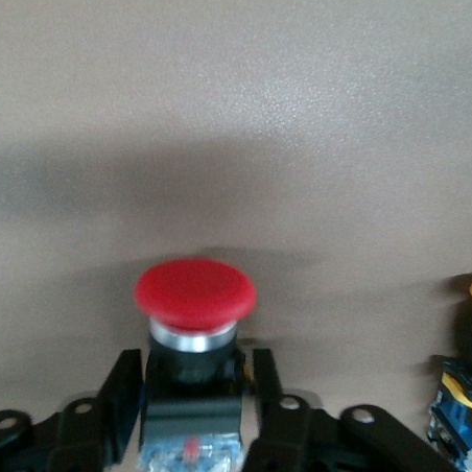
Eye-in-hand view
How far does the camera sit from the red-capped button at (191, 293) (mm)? 123 millimetres
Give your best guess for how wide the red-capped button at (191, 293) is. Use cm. 3.8 centimetres
